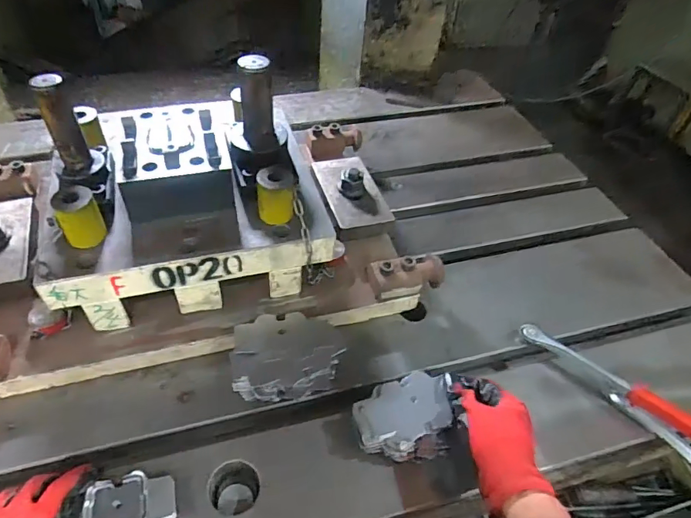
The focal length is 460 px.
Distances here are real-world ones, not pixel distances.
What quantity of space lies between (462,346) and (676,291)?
1.363 ft

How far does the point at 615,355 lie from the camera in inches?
28.23

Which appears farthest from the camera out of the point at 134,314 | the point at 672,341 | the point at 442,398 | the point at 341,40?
the point at 341,40

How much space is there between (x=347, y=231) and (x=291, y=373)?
261 millimetres

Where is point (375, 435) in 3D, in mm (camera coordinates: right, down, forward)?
(29, 177, 467)

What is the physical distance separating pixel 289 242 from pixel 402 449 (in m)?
0.252

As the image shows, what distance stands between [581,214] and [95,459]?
86.0 cm

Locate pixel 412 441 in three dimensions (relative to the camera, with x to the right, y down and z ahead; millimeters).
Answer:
(66, 185, 473)

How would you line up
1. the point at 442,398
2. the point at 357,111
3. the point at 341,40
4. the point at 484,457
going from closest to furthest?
1. the point at 484,457
2. the point at 442,398
3. the point at 357,111
4. the point at 341,40

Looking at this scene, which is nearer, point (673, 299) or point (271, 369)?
point (271, 369)

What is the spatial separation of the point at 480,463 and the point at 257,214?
35.2 cm

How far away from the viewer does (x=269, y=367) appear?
0.498m

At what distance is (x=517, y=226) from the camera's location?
86.7cm

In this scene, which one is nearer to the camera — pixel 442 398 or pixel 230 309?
pixel 442 398

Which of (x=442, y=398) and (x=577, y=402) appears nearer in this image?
(x=442, y=398)

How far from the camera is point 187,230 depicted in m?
0.521

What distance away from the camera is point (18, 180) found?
67.6 cm

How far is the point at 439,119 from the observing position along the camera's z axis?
3.341ft

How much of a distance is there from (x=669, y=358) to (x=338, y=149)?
62.2 cm

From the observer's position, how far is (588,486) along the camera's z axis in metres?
0.759

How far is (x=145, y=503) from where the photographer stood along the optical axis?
16.98 inches

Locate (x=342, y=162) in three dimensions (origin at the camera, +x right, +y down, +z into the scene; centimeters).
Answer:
(-0.7, -16.1, 76.5)

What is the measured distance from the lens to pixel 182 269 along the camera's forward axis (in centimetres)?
50.1
